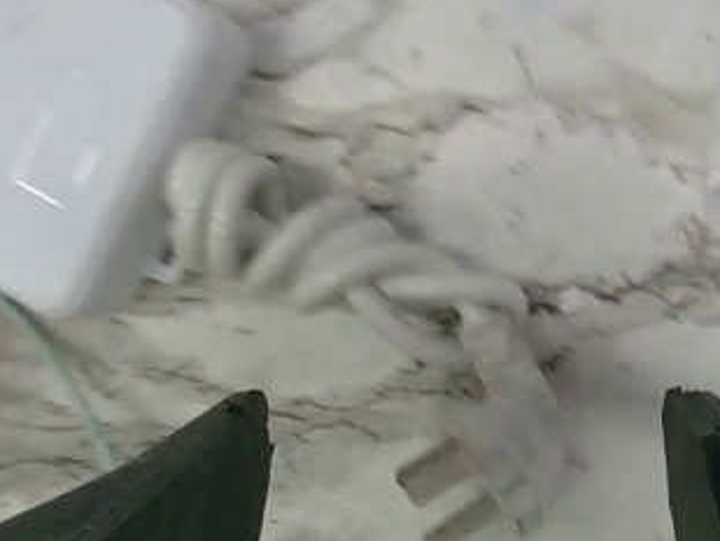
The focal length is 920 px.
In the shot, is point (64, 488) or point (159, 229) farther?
point (64, 488)

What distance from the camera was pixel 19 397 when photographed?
0.838ft

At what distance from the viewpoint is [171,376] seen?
9.61 inches

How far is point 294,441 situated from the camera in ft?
0.78

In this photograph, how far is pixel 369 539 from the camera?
233 millimetres

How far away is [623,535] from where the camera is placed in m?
0.22

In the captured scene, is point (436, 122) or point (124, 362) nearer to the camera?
point (436, 122)

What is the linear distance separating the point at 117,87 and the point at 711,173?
13.5 centimetres

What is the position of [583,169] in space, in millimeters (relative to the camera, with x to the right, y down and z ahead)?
(53, -24, 213)

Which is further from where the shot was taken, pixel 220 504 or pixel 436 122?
pixel 436 122

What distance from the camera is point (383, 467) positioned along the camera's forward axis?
0.23 m

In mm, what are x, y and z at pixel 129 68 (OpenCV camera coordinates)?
(-49, -43, 207)

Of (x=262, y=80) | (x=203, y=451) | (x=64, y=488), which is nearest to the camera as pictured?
(x=203, y=451)

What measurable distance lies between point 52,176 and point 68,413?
0.230 feet

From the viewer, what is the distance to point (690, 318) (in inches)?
8.22

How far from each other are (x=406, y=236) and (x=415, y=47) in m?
0.04

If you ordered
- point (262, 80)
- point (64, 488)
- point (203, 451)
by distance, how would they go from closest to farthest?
point (203, 451)
point (262, 80)
point (64, 488)

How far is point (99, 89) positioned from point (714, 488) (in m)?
0.16

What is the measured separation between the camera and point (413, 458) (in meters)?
0.23

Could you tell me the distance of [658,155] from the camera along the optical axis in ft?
0.68

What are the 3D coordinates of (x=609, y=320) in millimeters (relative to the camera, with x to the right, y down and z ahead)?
(60, 12, 214)

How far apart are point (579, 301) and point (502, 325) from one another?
0.77 inches
